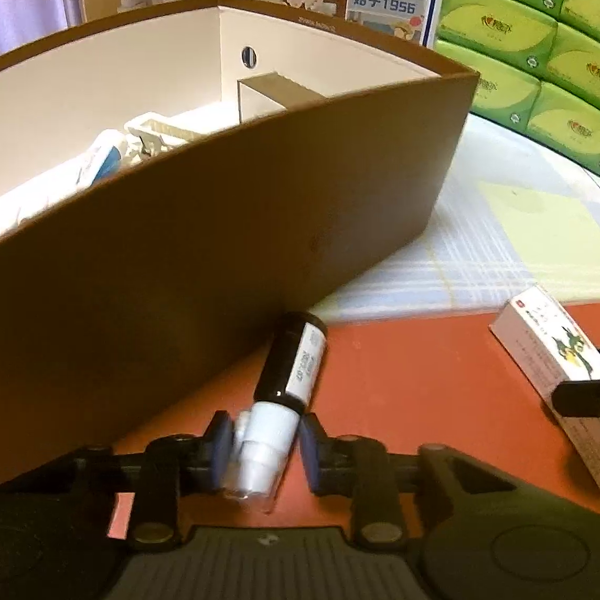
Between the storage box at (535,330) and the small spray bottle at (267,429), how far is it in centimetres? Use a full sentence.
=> The direct distance between the small spray bottle at (267,429) and the storage box at (535,330) works out to 14.8 cm.
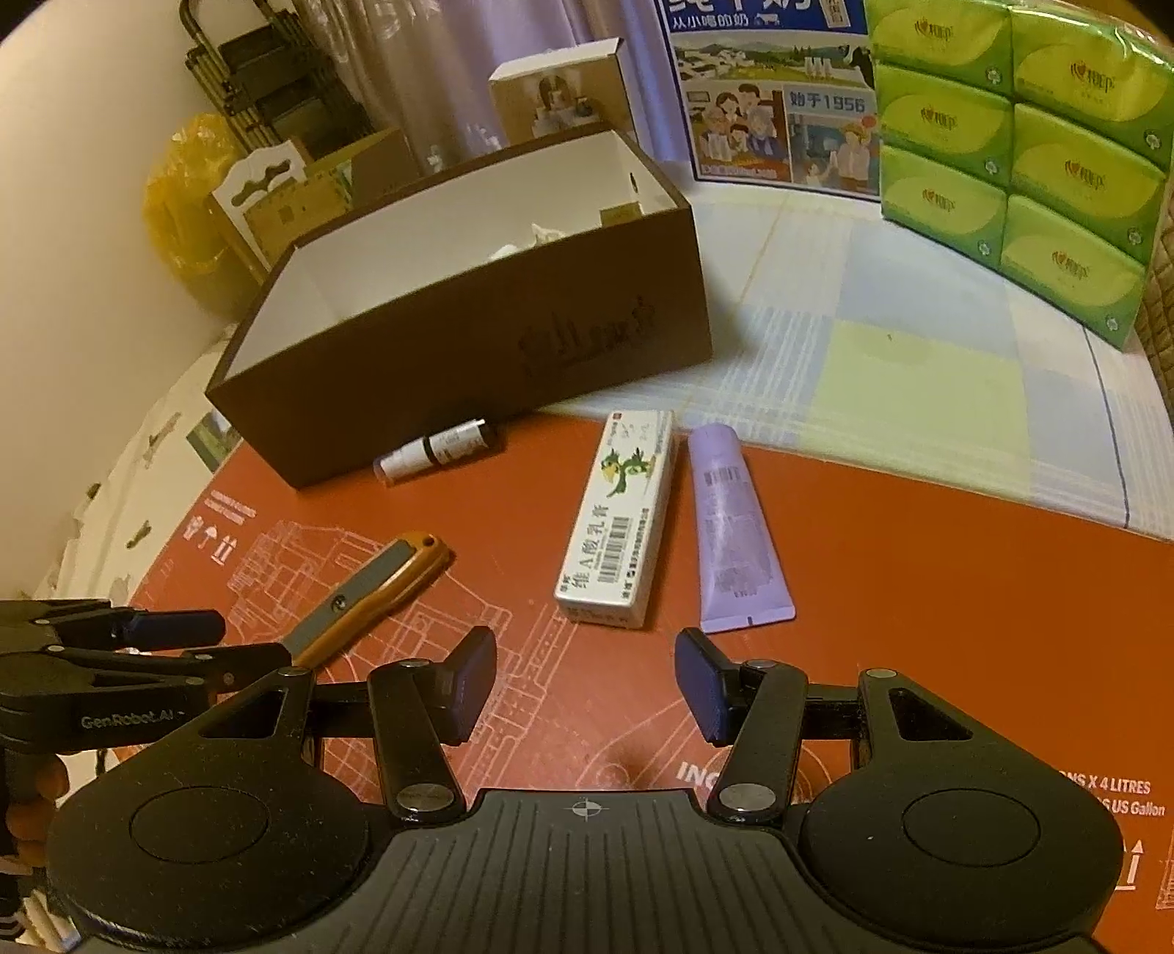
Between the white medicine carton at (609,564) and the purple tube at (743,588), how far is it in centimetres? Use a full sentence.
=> The direct distance between the purple tube at (743,588) and the white medicine carton at (609,564) works out to 6.6 cm.
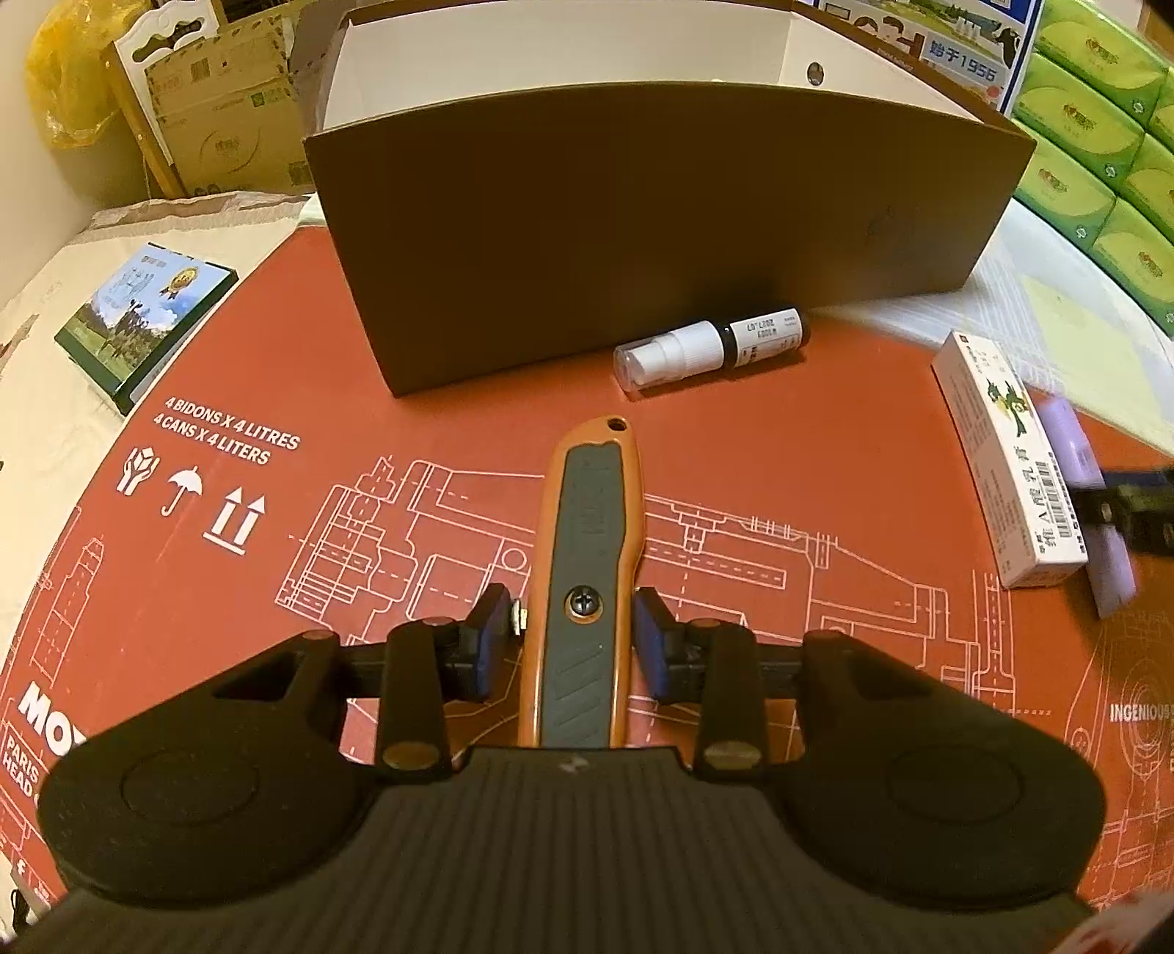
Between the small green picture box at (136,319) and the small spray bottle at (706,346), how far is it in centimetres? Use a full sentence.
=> The direct distance between the small spray bottle at (706,346) and the small green picture box at (136,319) works out to 63.8 cm.
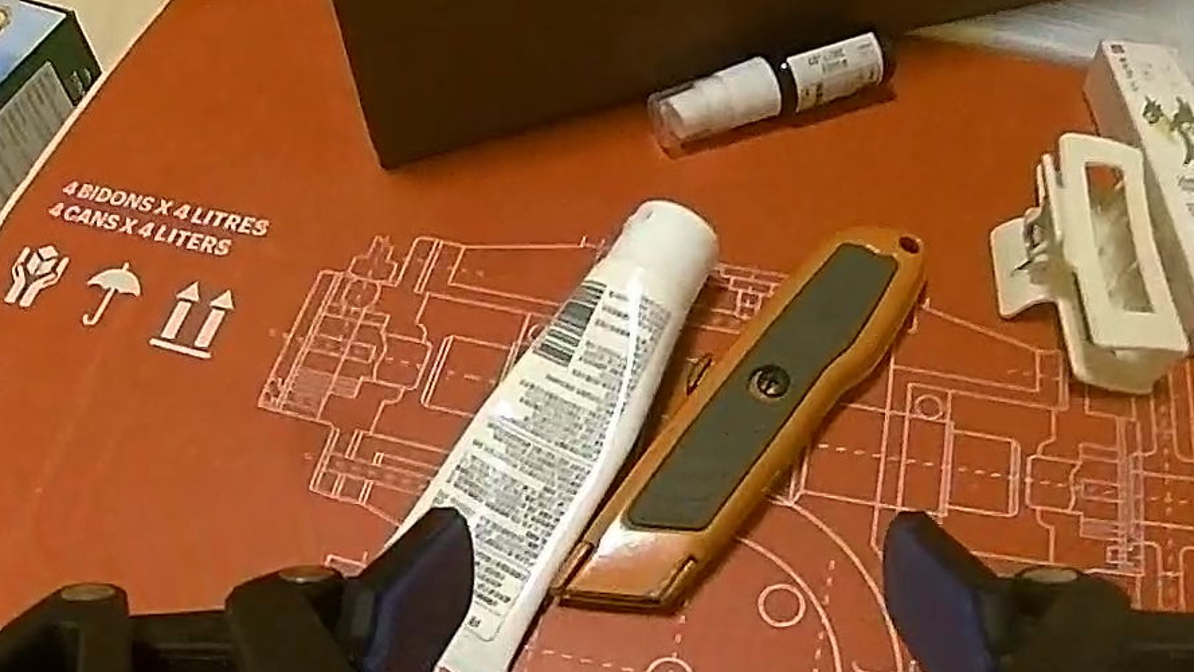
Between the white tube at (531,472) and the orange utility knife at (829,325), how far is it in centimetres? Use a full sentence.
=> The direct distance between the orange utility knife at (829,325) and the white tube at (531,472) works out to 9.0 cm.
